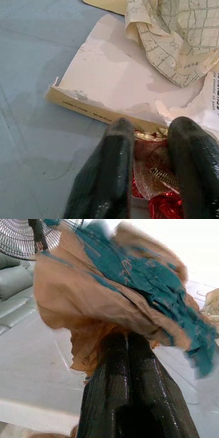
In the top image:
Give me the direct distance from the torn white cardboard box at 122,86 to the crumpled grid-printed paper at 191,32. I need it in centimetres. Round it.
Around 7 centimetres, point to point.
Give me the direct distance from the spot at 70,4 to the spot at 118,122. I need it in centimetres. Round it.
Around 15 centimetres, point to point.
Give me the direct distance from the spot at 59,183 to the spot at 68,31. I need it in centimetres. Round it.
Around 12 centimetres, point to point.
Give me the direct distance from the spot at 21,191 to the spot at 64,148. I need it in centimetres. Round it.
Around 3 centimetres, point to point.
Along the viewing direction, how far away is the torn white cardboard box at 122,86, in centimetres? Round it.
Its depth is about 14 centimetres.
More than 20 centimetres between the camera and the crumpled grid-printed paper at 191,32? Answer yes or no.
No
